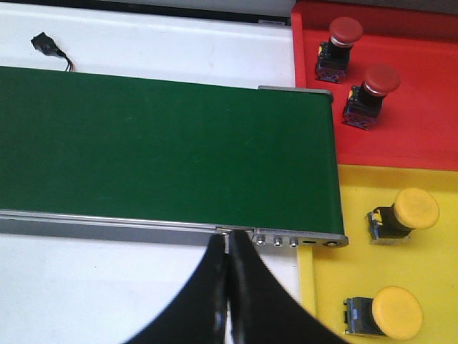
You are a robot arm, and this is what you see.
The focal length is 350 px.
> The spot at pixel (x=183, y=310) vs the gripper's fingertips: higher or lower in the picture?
lower
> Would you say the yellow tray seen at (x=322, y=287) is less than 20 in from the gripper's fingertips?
yes
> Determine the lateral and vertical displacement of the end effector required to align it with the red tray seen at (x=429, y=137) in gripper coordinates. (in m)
right 0.241 m and down 0.051 m
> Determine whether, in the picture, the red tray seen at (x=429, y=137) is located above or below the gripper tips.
above
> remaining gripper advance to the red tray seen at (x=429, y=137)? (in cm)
32.0 cm
